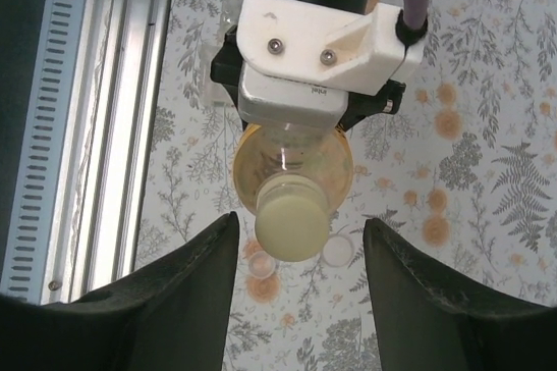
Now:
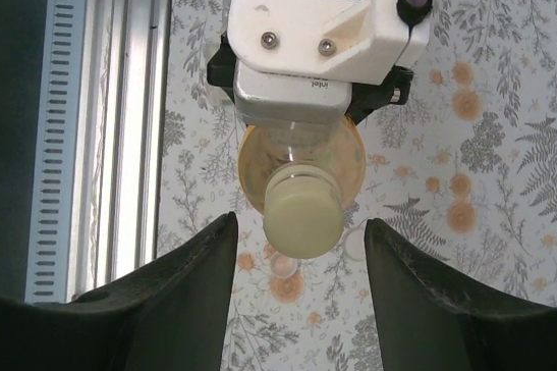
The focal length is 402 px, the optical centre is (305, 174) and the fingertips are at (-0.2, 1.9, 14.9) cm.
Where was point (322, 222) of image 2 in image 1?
[310, 226]
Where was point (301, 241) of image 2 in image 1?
[291, 243]
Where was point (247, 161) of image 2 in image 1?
[242, 159]
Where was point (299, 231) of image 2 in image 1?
[289, 233]
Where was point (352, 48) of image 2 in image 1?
[352, 61]
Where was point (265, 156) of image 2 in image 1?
[259, 155]
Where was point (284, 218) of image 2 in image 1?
[276, 219]
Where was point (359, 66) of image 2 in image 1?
[357, 77]
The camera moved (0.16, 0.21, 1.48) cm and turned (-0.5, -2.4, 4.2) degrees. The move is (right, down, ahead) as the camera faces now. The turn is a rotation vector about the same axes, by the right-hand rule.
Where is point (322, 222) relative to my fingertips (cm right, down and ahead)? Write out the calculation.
In image 1: (310, 226)
Lens distortion: small
Without the rotation = (310, 226) rotated by (0.5, 2.4, -4.2) degrees = (331, 221)
Disparity in x = 331 − 322 = 9 px, too small to triangulate
Estimated depth ≈ 14.6 cm
Right of the camera = (x − centre x) × depth / focal length = (322 − 305) × 14.6 / 402 = 0.6 cm
Down from the camera = (y − centre y) × depth / focal length = (222 − 174) × 14.6 / 402 = 1.7 cm
Offset = (right, down, depth) − fingertips = (0.6, 1.7, 14.6) − (-0.2, 1.9, 14.9) = (0.8, -0.2, -0.3) cm
Would the fingertips close on that exact spot? yes
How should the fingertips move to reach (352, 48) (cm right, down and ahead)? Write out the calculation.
In image 1: (352, 61)
Lens distortion: small
Without the rotation = (352, 61) rotated by (0.5, 2.4, -4.2) degrees = (361, 53)
Disparity in x = 361 − 352 = 9 px, too small to triangulate
Estimated depth ≈ 13.8 cm
Right of the camera = (x − centre x) × depth / focal length = (352 − 305) × 13.8 / 402 = 1.6 cm
Down from the camera = (y − centre y) × depth / focal length = (48 − 174) × 13.8 / 402 = -4.3 cm
Offset = (right, down, depth) − fingertips = (1.6, -4.3, 13.8) − (-0.2, 1.9, 14.9) = (1.8, -6.2, -1.1) cm
Would the fingertips close on that exact spot? no
